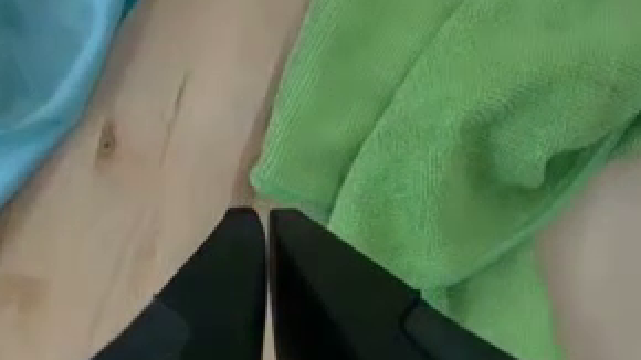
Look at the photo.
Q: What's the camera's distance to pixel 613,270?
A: 337 millimeters.
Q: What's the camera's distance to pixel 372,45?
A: 303 millimeters.
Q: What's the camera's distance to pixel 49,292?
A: 314 millimeters.
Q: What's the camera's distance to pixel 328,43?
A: 297 millimeters.
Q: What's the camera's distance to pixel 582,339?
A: 334 millimeters.
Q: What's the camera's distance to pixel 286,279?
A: 89 millimeters.
